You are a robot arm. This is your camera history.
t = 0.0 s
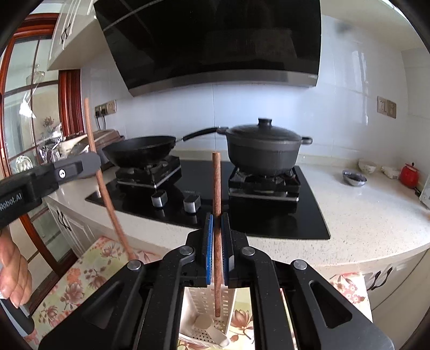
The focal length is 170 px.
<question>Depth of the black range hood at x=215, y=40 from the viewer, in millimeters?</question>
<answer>467 millimeters</answer>
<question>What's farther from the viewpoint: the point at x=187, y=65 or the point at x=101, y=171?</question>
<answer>the point at x=101, y=171</answer>
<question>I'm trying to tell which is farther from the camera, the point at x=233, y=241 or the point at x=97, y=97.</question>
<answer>the point at x=97, y=97</answer>
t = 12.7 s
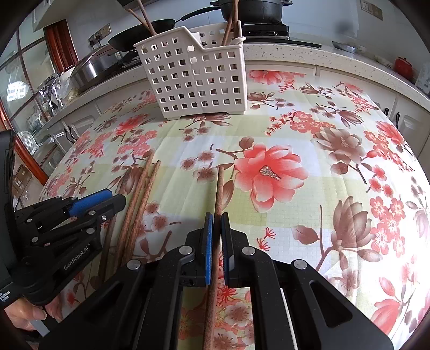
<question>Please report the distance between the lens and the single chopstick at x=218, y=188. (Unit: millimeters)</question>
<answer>157 millimeters</answer>
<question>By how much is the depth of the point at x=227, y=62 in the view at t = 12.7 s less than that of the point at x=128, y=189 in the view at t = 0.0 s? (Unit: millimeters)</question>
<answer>381 millimeters</answer>
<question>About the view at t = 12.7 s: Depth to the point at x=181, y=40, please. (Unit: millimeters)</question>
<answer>157 millimeters</answer>
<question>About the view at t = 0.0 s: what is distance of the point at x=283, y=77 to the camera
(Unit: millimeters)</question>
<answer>537 millimeters</answer>
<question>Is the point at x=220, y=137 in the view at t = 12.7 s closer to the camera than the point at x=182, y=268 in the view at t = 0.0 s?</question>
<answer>no</answer>
